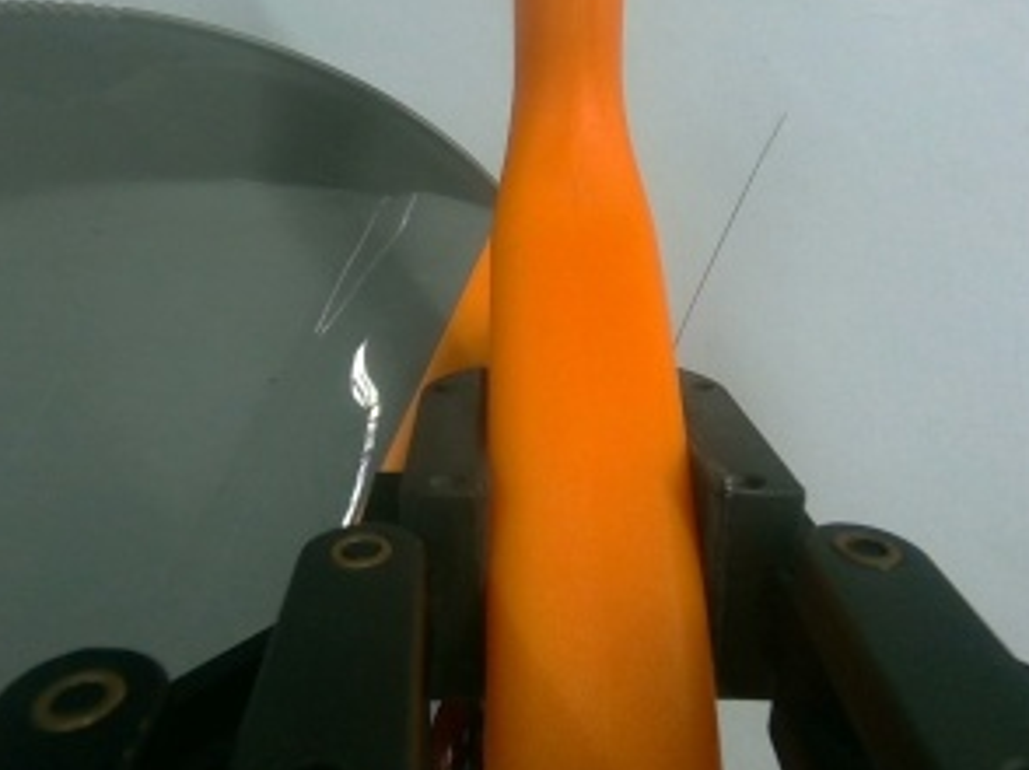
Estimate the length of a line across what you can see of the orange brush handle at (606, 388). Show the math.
Actual size ≈ 2.2 cm
Edges: (491, 388), (677, 388)
Size in pixels = 677 − 491 = 186 px
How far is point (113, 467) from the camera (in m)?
0.14
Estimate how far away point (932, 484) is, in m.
0.17
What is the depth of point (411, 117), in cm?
17.8
